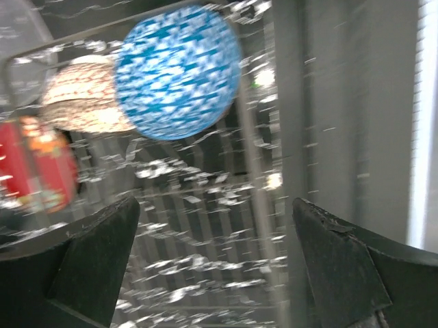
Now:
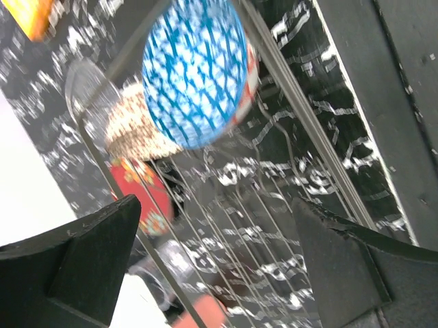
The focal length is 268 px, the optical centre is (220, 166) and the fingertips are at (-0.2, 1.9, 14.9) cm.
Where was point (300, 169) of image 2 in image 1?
[218, 181]
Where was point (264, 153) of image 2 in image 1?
[194, 160]
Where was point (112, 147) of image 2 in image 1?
[43, 108]
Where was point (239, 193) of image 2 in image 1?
[158, 189]
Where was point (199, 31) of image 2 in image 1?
[185, 39]
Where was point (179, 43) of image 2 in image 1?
[162, 41]
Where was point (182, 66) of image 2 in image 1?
[157, 60]
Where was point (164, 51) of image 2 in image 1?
[147, 42]
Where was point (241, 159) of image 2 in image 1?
[172, 159]
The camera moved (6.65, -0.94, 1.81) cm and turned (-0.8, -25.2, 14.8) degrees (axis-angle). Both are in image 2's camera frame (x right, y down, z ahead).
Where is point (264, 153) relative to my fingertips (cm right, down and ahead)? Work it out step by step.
Match in image 1: (194, 160)
Lens distortion: small
Without the rotation = (194, 160) rotated by (0.8, 25.2, -14.8) degrees = (313, 147)
Shift in x = 313 - 264 = 49 px
Pixels from centre = 313 - 220 = 93 px
Depth = (focal length * move right - pixels from centre * move ahead) / shift = (268 * 6.65 - 93 * 1.81) / 49 = (1782.2 - 168.33) / 49 = 1613.87 / 49 = 32.9 cm
Right of the camera = (x - centre x) * depth / focal length = (264 - 220) * 32.9 / 268 = 5.4 cm
Down from the camera = (y - centre y) * depth / focal length = (153 - 166) * 32.9 / 268 = -1.6 cm
From the fingertips = (right, down, depth) - fingertips = (5.4, -1.6, 32.9) - (-0.2, 1.9, 14.9) = (5.6, -3.5, 18.0) cm
Would closing now pinch that exact spot? no
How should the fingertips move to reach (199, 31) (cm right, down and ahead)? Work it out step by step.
Match in image 1: (185, 39)
Lens distortion: small
Without the rotation = (185, 39) rotated by (0.8, 25.2, -14.8) degrees = (271, 31)
Shift in x = 271 - 199 = 72 px
Pixels from centre = 271 - 220 = 51 px
Depth = (focal length * move right - pixels from centre * move ahead) / shift = (268 * 6.65 - 51 * 1.81) / 72 = (1782.2 - 92.31) / 72 = 1689.89 / 72 = 23.5 cm
Right of the camera ~ -1.8 cm
Down from the camera ~ -12.0 cm
From the fingertips = (right, down, depth) - fingertips = (-1.8, -12.0, 23.5) - (-0.2, 1.9, 14.9) = (-1.6, -13.9, 8.6) cm
Would closing now pinch that exact spot? no
